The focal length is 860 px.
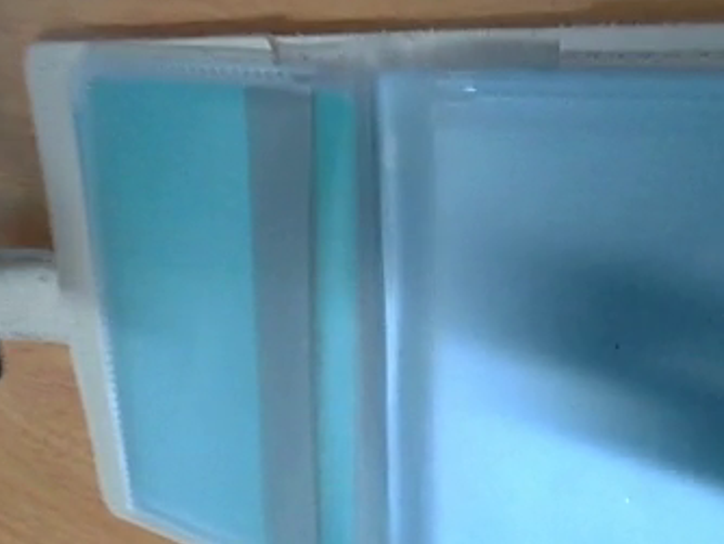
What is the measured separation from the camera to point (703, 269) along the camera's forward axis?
103mm

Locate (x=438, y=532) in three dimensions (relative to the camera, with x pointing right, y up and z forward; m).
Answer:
(0.012, -0.042, 0.135)

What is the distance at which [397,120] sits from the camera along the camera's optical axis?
0.119 metres

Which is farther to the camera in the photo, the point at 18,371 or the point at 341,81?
the point at 18,371

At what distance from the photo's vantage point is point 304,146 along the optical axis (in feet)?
0.421

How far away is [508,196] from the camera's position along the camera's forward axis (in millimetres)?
113

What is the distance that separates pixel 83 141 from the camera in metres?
0.155

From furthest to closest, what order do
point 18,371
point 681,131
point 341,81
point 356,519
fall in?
point 18,371
point 356,519
point 341,81
point 681,131

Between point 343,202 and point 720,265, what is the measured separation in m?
0.051

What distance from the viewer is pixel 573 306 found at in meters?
0.113

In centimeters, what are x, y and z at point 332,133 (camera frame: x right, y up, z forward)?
(-0.4, 2.0, 12.6)

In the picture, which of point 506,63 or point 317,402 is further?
point 317,402

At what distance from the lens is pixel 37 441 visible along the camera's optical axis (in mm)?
204

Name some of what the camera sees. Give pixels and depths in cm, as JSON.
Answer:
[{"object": "paler blue card", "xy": [647, 410], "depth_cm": 11.1}]

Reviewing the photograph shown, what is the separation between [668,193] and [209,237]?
2.88 inches

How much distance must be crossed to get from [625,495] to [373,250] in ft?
0.159

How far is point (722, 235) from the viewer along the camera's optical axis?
0.332 feet

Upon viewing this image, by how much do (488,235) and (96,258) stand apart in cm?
8.3
